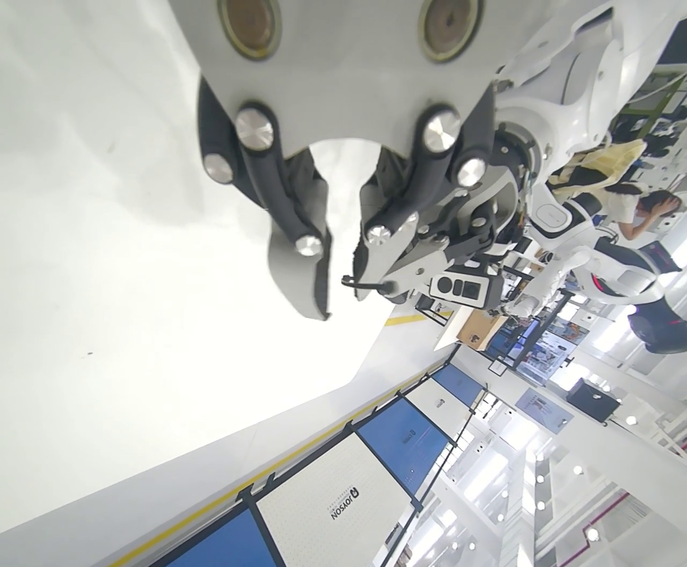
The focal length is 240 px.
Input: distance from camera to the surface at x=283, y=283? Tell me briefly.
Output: Estimated at 103 mm.
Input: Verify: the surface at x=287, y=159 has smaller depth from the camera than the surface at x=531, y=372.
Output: Yes.
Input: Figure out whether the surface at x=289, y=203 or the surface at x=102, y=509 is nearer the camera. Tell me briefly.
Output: The closer one is the surface at x=289, y=203.
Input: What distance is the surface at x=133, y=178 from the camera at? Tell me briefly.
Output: About 187 mm from the camera.
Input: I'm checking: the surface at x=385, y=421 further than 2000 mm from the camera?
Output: Yes.
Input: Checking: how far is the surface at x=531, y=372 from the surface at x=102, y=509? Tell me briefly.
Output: Roughly 5478 mm.
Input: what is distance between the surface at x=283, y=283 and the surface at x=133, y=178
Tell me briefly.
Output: Just about 179 mm.
